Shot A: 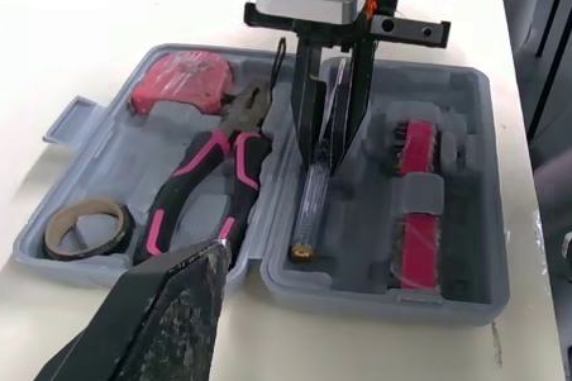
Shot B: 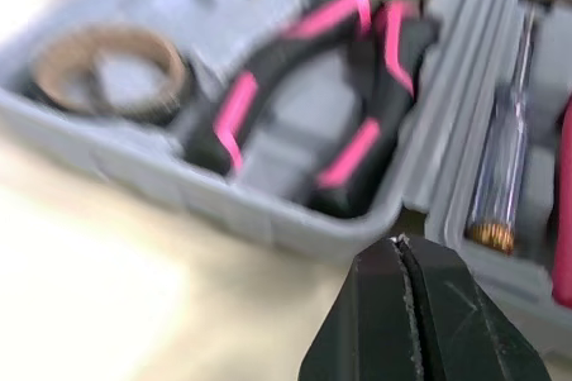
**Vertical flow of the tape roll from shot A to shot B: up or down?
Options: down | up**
up

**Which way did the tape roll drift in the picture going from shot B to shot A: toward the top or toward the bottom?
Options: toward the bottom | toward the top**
toward the bottom

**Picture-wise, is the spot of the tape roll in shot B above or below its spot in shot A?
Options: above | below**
above

